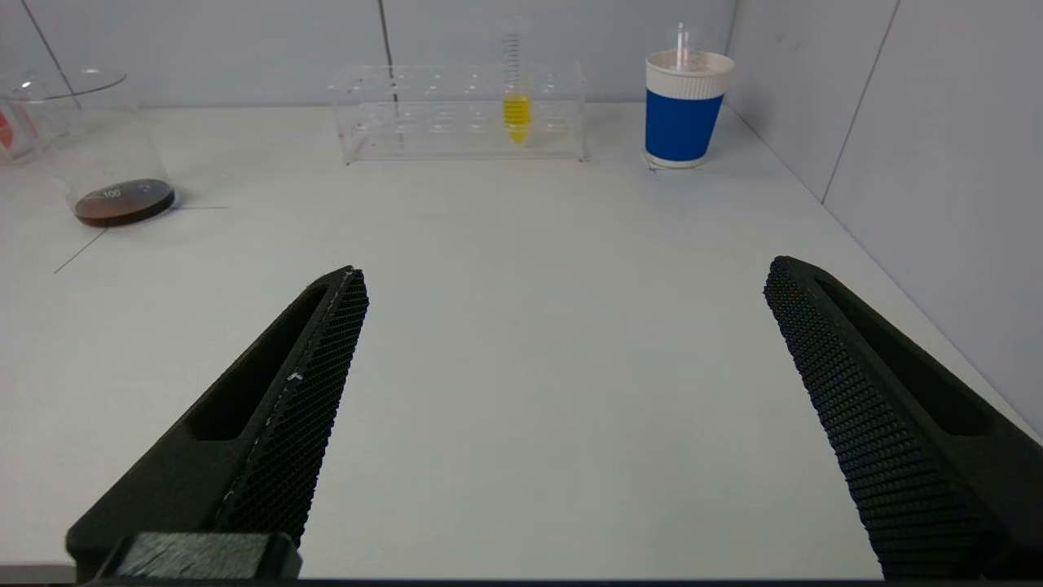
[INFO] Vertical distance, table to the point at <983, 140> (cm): 10.3
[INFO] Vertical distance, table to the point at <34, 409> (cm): 0.0
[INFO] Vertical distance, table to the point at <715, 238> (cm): 0.0
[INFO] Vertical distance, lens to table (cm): 21.4
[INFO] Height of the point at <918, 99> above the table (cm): 10.6
